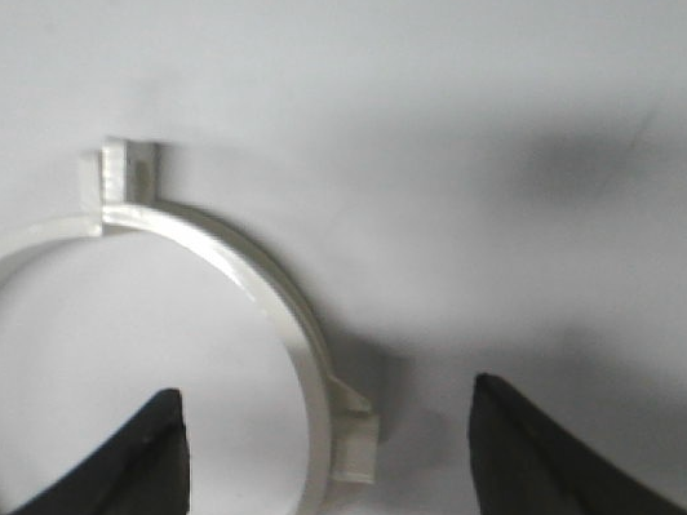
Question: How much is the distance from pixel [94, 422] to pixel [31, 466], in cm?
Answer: Close to 2.3 cm.

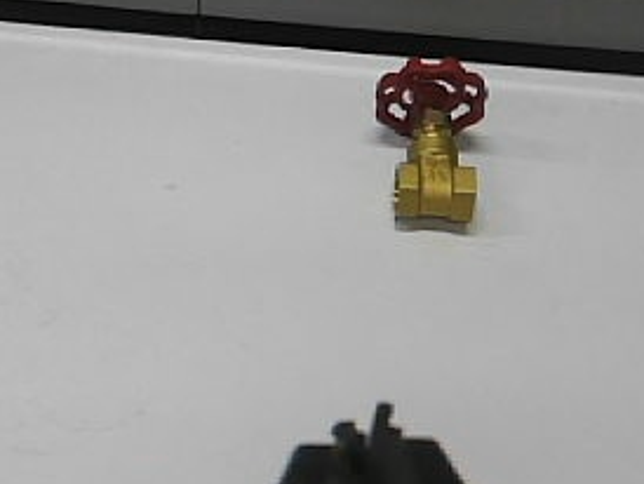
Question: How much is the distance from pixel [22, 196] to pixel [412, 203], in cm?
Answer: Close to 16.7 cm.

